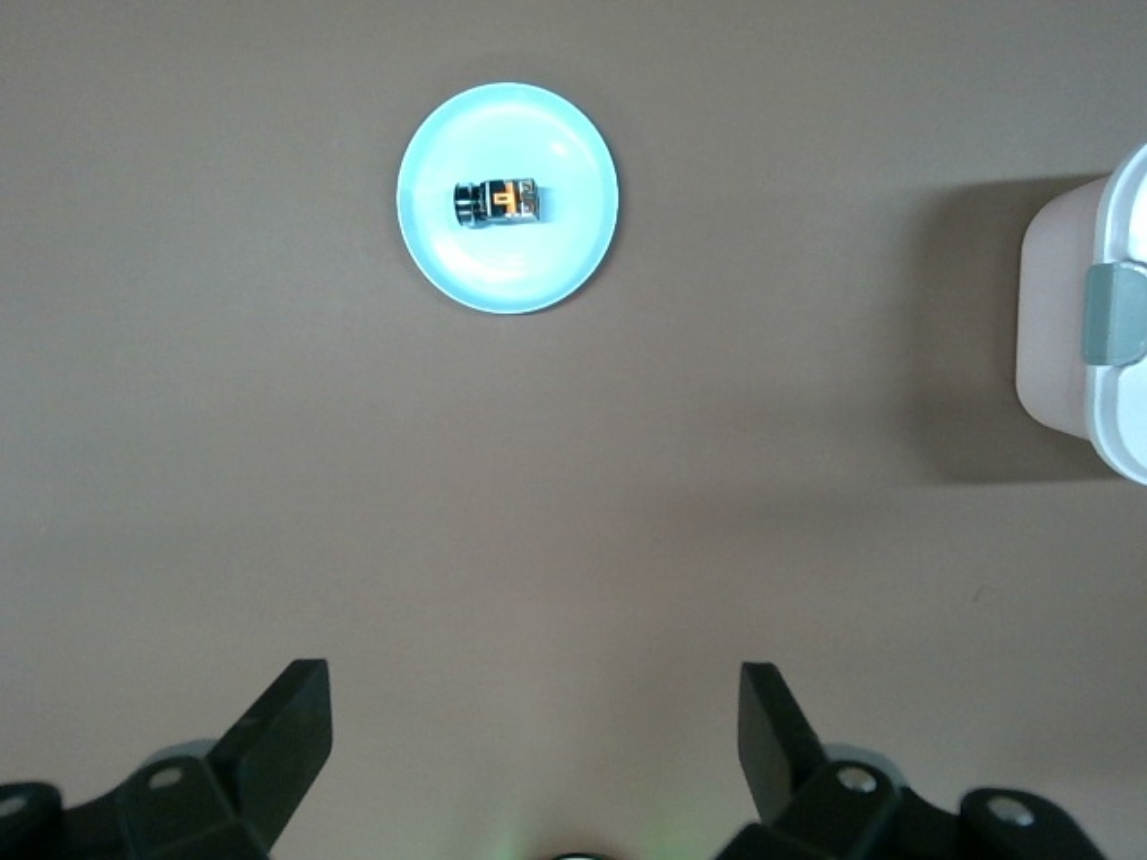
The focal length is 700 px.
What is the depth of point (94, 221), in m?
0.610
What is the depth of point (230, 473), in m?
0.642
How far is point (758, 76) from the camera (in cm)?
56.7
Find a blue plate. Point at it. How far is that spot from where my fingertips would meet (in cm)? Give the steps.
Where the fingertips would meet: pixel (535, 700), depth: about 16.4 cm
Blue plate: pixel (499, 129), depth: about 57.7 cm
Ahead = object depth - fingertip depth = 57.7 - 16.4 = 41.3 cm
Right of the fingertips: about -5.6 cm
Down from the fingertips: about -31.9 cm
Total distance = sqrt(ahead^2 + right^2 + down^2) = sqrt(41.3^2 + (-5.6)^2 + (-31.9)^2) = 52.5 cm
